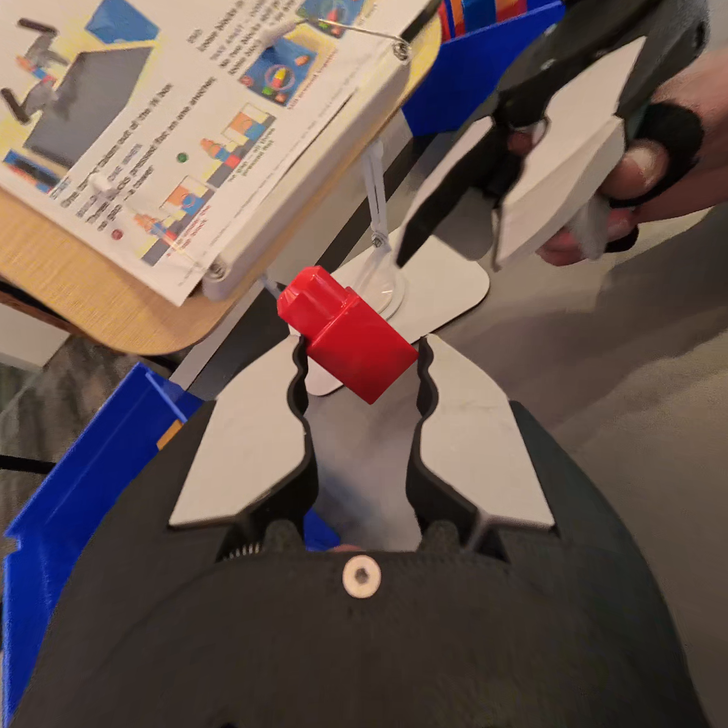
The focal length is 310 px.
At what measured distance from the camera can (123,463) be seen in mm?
361

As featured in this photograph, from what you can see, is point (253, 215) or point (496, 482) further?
point (253, 215)

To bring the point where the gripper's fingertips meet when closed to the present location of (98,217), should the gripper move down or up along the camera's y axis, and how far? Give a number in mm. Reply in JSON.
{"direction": "up", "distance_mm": 80}

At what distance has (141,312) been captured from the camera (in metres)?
0.19

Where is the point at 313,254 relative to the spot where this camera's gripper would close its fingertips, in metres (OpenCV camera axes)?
(-0.076, -0.154, 0.319)

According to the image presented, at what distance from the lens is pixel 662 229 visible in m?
0.25

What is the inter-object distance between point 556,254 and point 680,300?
0.11 meters

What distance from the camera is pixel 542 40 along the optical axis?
0.16 m

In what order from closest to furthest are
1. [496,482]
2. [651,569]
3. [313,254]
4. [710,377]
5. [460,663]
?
[460,663] < [496,482] < [651,569] < [710,377] < [313,254]

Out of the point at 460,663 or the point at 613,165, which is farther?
the point at 613,165

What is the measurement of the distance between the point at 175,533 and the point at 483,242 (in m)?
0.21

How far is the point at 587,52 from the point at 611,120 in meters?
0.06

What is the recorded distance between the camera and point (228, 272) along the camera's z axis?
18.4 centimetres

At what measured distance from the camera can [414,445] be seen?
7.7cm

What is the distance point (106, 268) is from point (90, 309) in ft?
0.09

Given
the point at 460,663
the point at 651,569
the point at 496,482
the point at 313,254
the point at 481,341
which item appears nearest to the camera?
the point at 460,663

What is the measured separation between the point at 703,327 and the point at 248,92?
0.34 metres

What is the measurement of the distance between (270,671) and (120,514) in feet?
0.14

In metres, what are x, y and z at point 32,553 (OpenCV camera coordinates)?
(-0.329, 0.188, 0.303)

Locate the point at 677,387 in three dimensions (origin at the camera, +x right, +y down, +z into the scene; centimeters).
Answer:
(20.6, 1.5, 20.1)

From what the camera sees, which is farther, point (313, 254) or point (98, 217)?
point (313, 254)

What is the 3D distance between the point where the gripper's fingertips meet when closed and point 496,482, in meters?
0.09

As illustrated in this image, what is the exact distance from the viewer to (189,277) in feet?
0.59

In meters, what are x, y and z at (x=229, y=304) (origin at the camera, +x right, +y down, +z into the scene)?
(-0.089, -0.040, 0.204)

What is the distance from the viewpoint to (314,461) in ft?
0.26

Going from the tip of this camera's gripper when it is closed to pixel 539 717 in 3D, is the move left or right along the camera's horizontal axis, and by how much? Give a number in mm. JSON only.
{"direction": "right", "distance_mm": 21}

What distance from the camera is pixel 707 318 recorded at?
0.688ft
